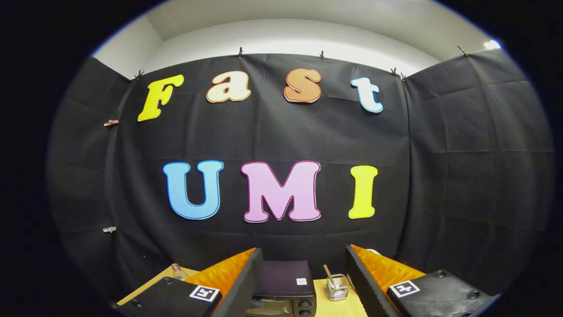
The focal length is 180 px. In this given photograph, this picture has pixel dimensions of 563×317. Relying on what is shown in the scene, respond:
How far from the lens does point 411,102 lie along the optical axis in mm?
957

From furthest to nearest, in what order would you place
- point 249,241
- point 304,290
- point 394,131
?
point 394,131
point 249,241
point 304,290

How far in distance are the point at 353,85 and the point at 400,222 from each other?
3.389 ft

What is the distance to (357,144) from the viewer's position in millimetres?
896

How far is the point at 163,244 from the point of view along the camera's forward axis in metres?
0.741

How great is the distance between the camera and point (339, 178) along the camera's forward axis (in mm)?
848

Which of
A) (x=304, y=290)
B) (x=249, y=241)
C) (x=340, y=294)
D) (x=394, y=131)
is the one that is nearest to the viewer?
(x=304, y=290)

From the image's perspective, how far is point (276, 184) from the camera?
822 mm

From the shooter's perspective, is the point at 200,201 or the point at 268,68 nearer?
the point at 200,201

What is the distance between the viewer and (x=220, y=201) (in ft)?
2.648

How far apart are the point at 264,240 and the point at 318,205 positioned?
1.097 ft

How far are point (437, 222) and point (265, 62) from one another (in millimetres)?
1548

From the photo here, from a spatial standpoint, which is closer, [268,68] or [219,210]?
[219,210]

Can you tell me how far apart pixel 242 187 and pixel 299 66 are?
2.934ft

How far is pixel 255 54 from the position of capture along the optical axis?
0.985 m

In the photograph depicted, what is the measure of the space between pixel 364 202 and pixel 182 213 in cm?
97.8

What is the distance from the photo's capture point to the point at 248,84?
0.938 metres

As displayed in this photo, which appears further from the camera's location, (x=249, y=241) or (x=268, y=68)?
(x=268, y=68)

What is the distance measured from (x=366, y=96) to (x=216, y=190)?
1064 mm

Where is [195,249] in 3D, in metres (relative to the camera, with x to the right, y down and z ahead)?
(-0.486, 0.532, 0.747)

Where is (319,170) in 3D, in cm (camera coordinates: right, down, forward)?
(18.7, 6.8, 85.1)

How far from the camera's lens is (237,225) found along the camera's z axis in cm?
78.4

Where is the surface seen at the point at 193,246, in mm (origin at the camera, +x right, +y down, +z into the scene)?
(-493, 515, 750)
